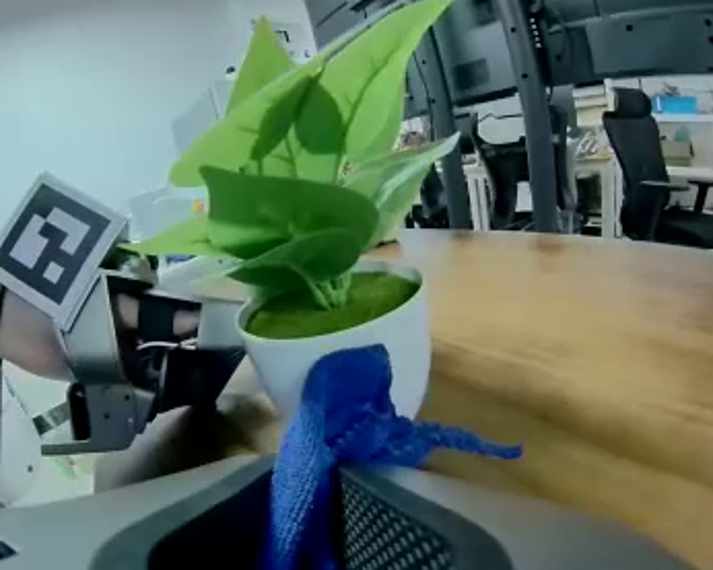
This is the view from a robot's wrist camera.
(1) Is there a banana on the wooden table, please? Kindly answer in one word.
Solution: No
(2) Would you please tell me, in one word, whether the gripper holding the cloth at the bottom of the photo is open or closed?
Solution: Closed
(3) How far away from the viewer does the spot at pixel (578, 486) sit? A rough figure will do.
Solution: 4 inches
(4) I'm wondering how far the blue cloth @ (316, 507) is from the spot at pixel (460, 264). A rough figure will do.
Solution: 14 inches
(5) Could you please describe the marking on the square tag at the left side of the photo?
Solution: It has a black-and-white blocky pattern, like a fiducial marker.
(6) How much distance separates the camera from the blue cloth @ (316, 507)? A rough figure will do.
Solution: 3 inches
